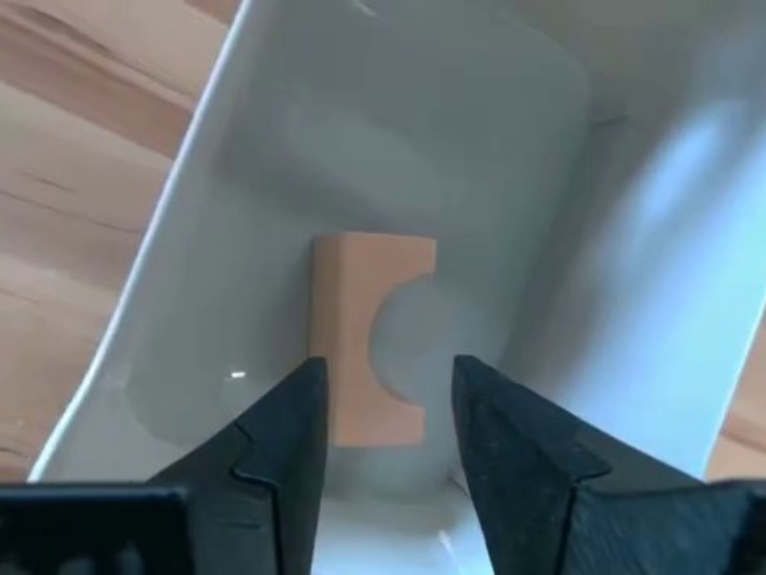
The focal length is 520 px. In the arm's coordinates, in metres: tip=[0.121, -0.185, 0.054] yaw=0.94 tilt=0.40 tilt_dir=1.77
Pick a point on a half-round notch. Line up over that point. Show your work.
Half-round notch: pixel (361, 326)
Spot straight below the gripper: (341, 342)
Error right in the picture ≈ 0.006 m
Error up in the picture ≈ 0.004 m
Picture right, in the arm's axes = (cos(yaw), sin(yaw)) = (cos(0.94), sin(0.94)) = (0.590, 0.808)
Picture up, in the arm's axes = (-sin(yaw), cos(yaw)) = (-0.808, 0.590)
Move = error right × picture right + error up × picture up = 0.006 × (0.590, 0.808) + 0.004 × (-0.808, 0.590) = (0.000, 0.007) m
New position = tip + move = (0.121, -0.185) + (0.000, 0.007) = (0.121, -0.178) m
Distance to move = √(0.000² + 0.007²) = 0.007 m
Lined up before the move (within 0.02 m)? 0.007 < 0.02, so yes
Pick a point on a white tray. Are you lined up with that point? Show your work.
White tray: pixel (624, 240)
Spot straight below the gripper: (341, 342)
Error right in the picture ≈ 0.095 m
Error up in the picture ≈ 0.031 m
Picture right, in the arm's axes = (cos(yaw), sin(yaw)) = (cos(0.94), sin(0.94)) = (0.590, 0.808)
Picture up, in the arm's axes = (-sin(yaw), cos(yaw)) = (-0.808, 0.590)
Move = error right × picture right + error up × picture up = 0.095 × (0.590, 0.808) + 0.031 × (-0.808, 0.590) = (0.031, 0.095) m
New position = tip + move = (0.121, -0.185) + (0.031, 0.095) = (0.152, -0.090) m
Distance to move = √(0.031² + 0.095²) = 0.100 m
Lined up (within 0.02 m)? 0.100 ≥ 0.02, so no
